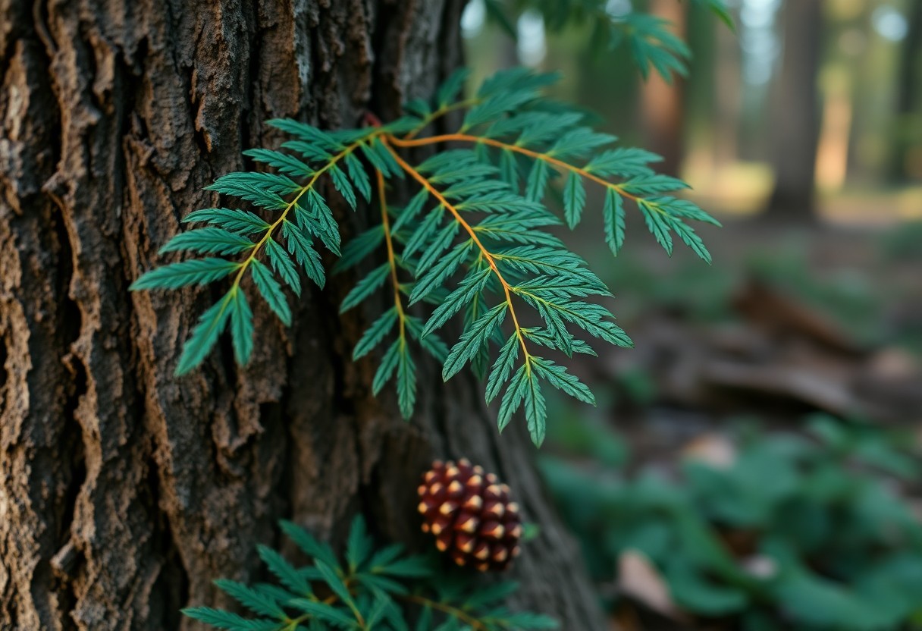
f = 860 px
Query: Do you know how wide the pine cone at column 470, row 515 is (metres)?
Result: 0.037 m
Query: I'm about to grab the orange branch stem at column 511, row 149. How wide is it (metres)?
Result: 0.002 m
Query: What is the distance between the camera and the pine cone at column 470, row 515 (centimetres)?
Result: 34.1 cm
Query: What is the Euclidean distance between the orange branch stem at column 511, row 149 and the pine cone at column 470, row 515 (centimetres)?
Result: 14.3 cm
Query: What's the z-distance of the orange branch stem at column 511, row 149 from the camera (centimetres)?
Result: 31.5 cm
